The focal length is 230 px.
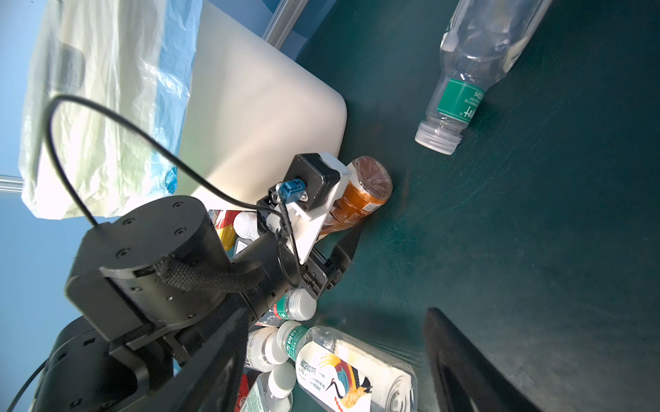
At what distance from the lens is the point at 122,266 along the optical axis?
0.125 meters

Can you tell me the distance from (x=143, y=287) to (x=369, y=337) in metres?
0.243

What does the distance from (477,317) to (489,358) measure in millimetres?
30

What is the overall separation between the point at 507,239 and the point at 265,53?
29.4 cm

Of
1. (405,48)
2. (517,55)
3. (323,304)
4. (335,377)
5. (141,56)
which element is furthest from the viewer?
(323,304)

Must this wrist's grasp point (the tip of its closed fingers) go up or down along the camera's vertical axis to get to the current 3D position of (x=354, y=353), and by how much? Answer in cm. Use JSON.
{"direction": "down", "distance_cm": 10.0}

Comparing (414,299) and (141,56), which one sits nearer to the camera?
(141,56)

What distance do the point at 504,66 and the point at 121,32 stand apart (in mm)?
292

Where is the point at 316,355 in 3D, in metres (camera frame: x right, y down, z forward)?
(-0.017, 0.172, 0.258)

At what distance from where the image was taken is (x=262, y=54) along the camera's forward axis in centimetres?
25.4

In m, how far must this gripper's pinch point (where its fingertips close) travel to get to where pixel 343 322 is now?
0.249

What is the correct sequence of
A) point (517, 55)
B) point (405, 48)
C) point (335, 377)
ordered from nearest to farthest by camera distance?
point (517, 55) < point (335, 377) < point (405, 48)

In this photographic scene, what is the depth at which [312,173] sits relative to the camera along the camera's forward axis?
18.2cm

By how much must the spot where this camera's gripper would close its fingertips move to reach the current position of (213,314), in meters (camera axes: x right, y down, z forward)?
(-0.088, 0.036, 0.079)

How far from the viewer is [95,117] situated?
164 mm

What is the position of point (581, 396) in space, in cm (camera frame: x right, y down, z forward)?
(16.7, 12.8, 15.4)

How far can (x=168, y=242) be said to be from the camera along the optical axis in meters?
0.135

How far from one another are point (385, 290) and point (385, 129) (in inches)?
7.51

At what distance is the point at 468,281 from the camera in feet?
0.698

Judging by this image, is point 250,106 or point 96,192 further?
point 250,106

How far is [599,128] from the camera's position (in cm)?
16.5

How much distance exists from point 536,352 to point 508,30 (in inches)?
8.89

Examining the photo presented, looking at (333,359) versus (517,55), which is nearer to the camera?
(517,55)

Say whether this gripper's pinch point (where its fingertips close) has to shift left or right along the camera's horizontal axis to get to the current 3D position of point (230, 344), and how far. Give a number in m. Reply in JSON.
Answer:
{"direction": "left", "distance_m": 0.034}

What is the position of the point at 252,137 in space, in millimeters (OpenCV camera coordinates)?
(-90, -58, 261)

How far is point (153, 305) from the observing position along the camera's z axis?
0.472 ft

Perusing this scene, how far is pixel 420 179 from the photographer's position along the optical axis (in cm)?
26.1
